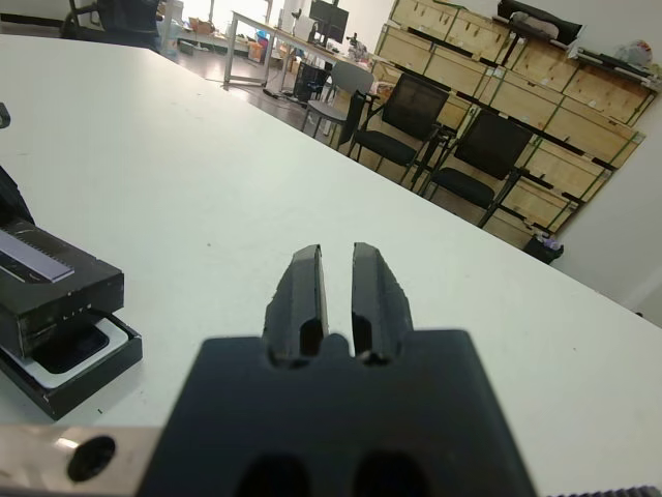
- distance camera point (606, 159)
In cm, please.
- Approximately 203.6 cm.
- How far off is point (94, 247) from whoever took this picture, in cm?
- Approximately 23.2 cm.
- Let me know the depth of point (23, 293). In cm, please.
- Approximately 13.4 cm.
